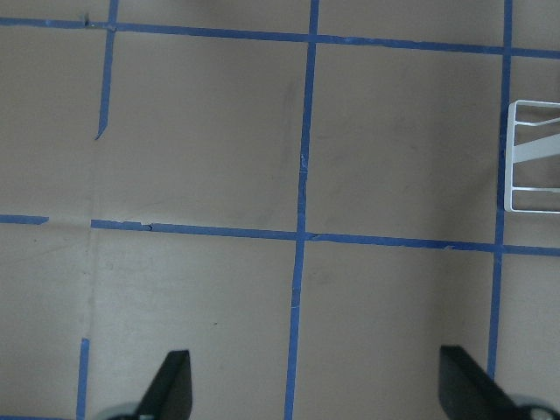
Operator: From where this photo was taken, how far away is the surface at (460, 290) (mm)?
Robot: approx. 484 mm
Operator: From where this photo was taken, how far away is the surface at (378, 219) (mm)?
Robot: approx. 484 mm
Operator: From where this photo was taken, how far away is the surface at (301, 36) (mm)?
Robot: approx. 483 mm
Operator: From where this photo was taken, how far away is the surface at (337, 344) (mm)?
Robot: approx. 483 mm
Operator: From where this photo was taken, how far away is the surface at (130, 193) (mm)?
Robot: approx. 482 mm
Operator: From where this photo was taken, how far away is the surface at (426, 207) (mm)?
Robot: approx. 485 mm
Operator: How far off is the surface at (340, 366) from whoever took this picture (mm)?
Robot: approx. 483 mm
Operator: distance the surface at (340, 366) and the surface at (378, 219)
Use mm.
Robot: approx. 181 mm
